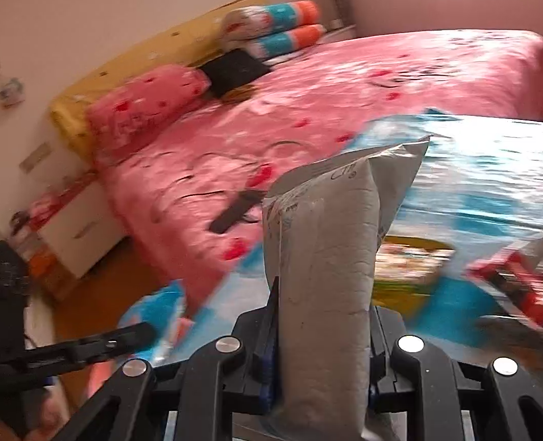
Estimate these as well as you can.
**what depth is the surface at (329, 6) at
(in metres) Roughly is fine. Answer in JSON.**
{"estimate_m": 2.43}

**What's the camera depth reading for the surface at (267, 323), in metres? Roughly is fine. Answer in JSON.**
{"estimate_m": 0.09}

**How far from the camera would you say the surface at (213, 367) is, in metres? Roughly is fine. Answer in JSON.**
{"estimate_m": 0.07}

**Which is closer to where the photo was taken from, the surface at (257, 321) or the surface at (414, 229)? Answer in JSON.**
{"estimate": "surface at (257, 321)"}

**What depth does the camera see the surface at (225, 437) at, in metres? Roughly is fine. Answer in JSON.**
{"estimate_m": 0.05}

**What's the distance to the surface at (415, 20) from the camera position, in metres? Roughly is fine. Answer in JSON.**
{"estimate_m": 1.99}

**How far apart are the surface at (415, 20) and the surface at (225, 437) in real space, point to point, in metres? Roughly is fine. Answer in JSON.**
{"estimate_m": 2.77}

